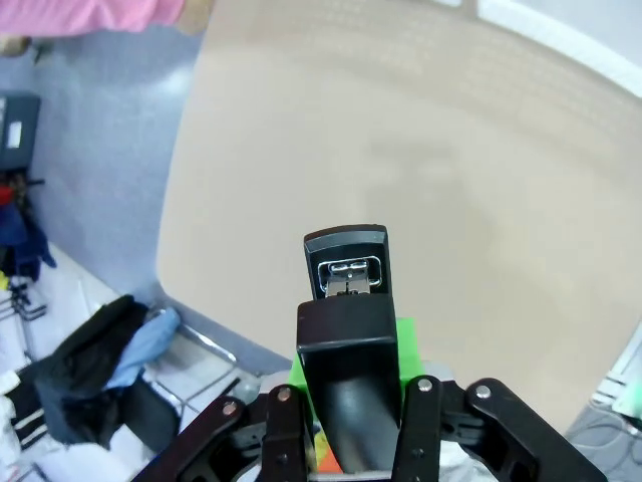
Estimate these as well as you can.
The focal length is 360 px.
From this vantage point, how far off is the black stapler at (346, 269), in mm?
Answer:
133
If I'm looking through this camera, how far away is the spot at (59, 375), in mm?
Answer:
1191
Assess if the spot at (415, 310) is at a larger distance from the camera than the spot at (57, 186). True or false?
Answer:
false
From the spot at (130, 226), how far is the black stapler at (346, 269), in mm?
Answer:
1860
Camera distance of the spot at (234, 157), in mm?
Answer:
400
